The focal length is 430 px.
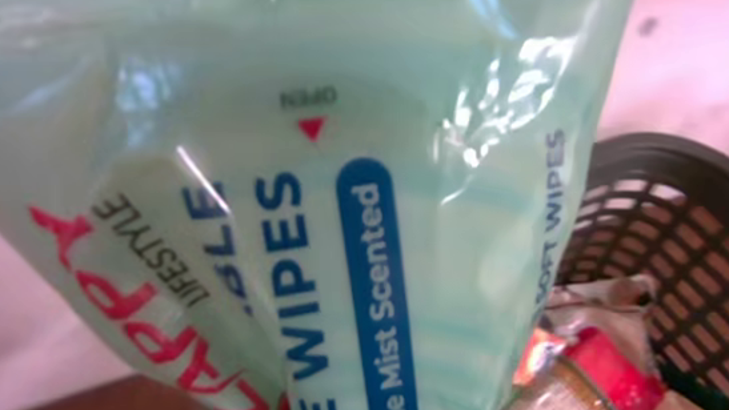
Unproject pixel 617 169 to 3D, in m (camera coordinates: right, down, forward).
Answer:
(0.218, -0.030, 0.360)

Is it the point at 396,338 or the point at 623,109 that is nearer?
the point at 396,338

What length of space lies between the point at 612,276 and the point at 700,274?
0.309 feet

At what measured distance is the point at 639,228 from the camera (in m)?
0.403

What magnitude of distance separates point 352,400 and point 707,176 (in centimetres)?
40.3

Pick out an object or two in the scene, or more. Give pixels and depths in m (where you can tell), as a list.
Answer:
- pale green wipes packet (303, 200)
- red-topped packet (584, 398): 0.330 m

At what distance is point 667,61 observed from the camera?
0.436 metres

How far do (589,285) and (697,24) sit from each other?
0.927 feet

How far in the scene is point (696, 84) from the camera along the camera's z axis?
481 millimetres

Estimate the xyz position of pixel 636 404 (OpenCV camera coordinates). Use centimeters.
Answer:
(22.0, 16.1, 33.2)

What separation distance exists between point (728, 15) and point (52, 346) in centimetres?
76.0

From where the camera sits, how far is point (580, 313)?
0.411 m

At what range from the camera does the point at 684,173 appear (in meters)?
0.354

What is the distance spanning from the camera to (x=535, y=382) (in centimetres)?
34.3

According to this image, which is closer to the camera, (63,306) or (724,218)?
(724,218)

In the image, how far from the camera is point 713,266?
35.1 centimetres

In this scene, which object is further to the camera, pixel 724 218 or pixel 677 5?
pixel 677 5

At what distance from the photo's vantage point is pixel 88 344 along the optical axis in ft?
1.521
